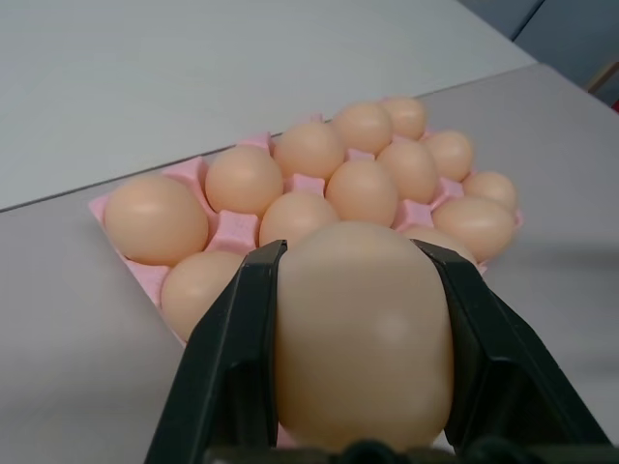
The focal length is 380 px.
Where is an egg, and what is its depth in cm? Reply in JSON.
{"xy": [156, 224], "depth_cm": 16.1}
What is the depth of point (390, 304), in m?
0.069
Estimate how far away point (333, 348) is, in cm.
6.8
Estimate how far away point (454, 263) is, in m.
0.080
